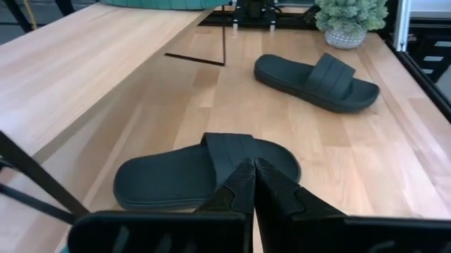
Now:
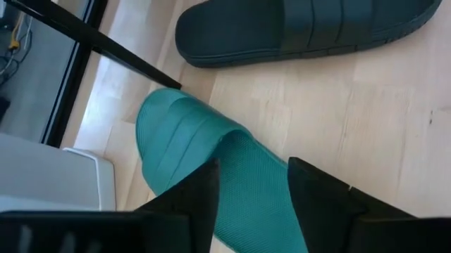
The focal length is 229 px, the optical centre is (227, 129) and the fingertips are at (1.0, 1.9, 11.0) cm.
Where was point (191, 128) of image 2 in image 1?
out of view
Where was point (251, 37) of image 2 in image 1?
[186, 188]
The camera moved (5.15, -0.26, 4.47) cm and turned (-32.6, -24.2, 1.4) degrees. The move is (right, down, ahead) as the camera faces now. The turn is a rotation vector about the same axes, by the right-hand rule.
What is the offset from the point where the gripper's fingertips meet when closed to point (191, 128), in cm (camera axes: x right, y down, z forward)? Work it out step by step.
Match in image 1: out of view, so can't triangulate
Depth ≈ 18.9 cm
Right of the camera = (x − centre x) × depth ÷ focal length = (191 − 227) × 18.9 ÷ 229 = -3.0 cm
Down from the camera = (y − centre y) × depth ÷ focal length = (128 − 129) × 18.9 ÷ 229 = -0.1 cm
From the fingertips = (right, down, depth) − fingertips = (-3.0, -0.1, 18.9) − (1.0, 1.9, 11.0) = (-4.0, -2.0, 7.9) cm
Is that point where the fingertips would close? no
